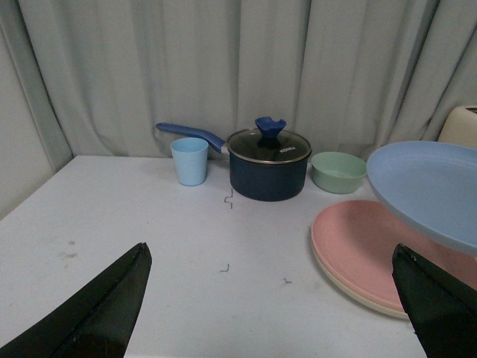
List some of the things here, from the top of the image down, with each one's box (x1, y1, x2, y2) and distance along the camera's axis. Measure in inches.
gray curtain: [19, 0, 477, 158], 23.7 in
gray curtain: [0, 0, 72, 172], 26.4 in
beige object: [438, 106, 477, 148], 23.1 in
dark blue saucepan: [156, 117, 312, 201], 20.8 in
light blue cup: [171, 137, 209, 186], 22.8 in
green bowl: [311, 152, 367, 194], 26.7 in
pink plate: [312, 201, 477, 318], 18.6 in

